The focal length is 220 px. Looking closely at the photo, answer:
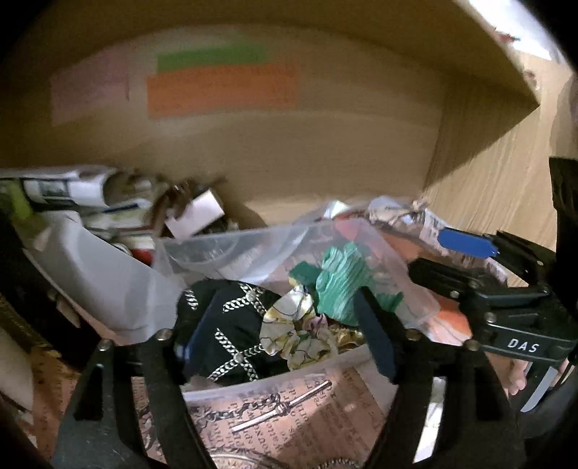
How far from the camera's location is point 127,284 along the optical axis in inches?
7.41

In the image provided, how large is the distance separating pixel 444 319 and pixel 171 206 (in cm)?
38.8

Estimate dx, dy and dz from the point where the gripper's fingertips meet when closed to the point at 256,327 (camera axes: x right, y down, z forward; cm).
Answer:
(-2.7, 4.3, 4.0)

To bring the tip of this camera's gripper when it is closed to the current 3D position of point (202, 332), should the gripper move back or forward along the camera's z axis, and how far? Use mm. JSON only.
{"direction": "back", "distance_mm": 48}

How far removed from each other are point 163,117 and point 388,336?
315 mm

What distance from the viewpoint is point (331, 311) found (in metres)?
0.20

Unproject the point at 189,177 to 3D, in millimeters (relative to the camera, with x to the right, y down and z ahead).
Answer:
(-142, -80, 287)

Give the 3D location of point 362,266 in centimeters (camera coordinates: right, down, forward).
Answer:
(7.0, 3.1, 20.2)

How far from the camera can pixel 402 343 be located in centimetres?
6.8

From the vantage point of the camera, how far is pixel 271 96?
25.3 cm

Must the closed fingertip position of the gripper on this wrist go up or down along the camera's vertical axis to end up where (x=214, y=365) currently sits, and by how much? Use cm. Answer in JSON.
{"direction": "down", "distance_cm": 7.2}

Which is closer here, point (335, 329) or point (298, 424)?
point (298, 424)

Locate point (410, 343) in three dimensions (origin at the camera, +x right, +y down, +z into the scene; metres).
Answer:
(0.047, 0.042, 0.068)

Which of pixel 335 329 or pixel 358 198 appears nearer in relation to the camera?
pixel 335 329

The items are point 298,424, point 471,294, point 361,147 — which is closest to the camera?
point 471,294

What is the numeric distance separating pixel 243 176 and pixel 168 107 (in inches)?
5.87

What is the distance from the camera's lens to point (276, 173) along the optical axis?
0.33m

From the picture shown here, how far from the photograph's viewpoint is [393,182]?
401 millimetres

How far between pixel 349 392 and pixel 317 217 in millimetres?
285

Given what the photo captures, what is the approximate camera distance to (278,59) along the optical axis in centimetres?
22.2

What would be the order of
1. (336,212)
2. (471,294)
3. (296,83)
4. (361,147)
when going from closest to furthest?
1. (471,294)
2. (296,83)
3. (361,147)
4. (336,212)

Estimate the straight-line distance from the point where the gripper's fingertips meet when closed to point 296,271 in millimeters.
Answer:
119

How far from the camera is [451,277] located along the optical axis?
0.11 metres

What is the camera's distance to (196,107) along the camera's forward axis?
0.23m

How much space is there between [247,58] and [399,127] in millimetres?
276

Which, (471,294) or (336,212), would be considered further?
(336,212)

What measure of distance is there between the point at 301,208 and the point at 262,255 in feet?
0.41
